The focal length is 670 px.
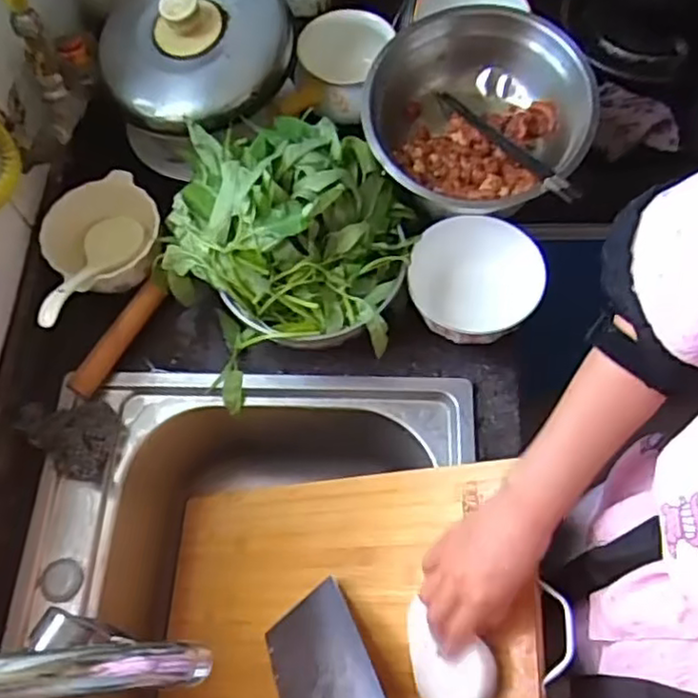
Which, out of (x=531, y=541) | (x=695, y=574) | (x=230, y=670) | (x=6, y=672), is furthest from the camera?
(x=230, y=670)

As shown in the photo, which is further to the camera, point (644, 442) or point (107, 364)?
point (107, 364)

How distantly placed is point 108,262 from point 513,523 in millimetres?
555

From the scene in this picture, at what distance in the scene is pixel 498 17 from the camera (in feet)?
2.388

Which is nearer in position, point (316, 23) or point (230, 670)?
point (230, 670)

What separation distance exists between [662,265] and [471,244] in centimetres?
34.3

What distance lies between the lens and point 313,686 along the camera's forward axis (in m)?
0.561

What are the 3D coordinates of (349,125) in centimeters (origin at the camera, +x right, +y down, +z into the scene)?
(0.0, -27.8, 85.0)

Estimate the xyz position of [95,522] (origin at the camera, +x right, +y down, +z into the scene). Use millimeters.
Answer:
(-252, 173, 657)

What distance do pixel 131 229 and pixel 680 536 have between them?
659 mm

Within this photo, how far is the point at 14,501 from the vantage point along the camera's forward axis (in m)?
0.653

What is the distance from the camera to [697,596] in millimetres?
327

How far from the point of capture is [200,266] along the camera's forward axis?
2.096 feet

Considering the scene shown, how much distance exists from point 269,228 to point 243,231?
2.6 centimetres

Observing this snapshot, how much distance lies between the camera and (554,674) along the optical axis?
524 mm

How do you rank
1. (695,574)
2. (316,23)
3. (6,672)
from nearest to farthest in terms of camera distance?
(6,672) → (695,574) → (316,23)

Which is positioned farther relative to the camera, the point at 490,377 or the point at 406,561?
the point at 490,377

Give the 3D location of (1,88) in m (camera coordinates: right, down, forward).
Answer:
(-0.357, -0.267, 0.700)

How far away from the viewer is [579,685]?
0.583 meters

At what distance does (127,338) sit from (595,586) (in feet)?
1.682

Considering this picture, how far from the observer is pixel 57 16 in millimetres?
850

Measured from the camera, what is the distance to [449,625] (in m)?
0.525

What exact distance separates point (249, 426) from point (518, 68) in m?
0.514
